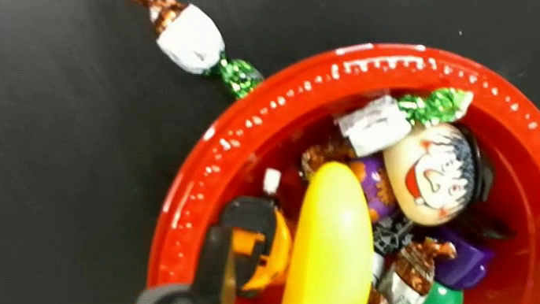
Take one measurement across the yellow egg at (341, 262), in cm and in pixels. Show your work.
Physical size ≈ 2.8 cm
Edges: (292, 252), (369, 269)
Size in pixels = √((369 − 292)² + (269 − 252)²) = 79 px
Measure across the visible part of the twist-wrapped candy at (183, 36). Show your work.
Physical size ≈ 2.1 cm
Edges: (166, 54), (206, 15)
Size in pixels = √((206 − 166)² + (54 − 15)²) = 56 px
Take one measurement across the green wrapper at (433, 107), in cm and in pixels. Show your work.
Physical size ≈ 2.3 cm
Edges: (403, 112), (471, 101)
Size in pixels = √((471 − 403)² + (112 − 101)²) = 69 px
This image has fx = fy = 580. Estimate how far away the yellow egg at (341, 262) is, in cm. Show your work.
Distance = focal length × physical size ÷ size in pixels = 580 × 2.8 ÷ 79 = 20.6 cm
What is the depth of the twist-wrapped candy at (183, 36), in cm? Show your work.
Distance = focal length × physical size ÷ size in pixels = 580 × 2.1 ÷ 56 = 21.8 cm
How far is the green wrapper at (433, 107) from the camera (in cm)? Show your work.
Distance = focal length × physical size ÷ size in pixels = 580 × 2.3 ÷ 69 = 19.3 cm
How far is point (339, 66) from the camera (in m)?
0.197
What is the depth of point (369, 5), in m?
0.242
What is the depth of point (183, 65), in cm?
22.6
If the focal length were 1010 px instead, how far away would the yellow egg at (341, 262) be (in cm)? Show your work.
Distance = focal length × physical size ÷ size in pixels = 1010 × 2.8 ÷ 79 = 35.8 cm
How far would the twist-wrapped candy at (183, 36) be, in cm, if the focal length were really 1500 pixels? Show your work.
Distance = focal length × physical size ÷ size in pixels = 1500 × 2.1 ÷ 56 = 56.2 cm
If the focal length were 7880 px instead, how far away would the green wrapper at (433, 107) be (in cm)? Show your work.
Distance = focal length × physical size ÷ size in pixels = 7880 × 2.3 ÷ 69 = 262.7 cm
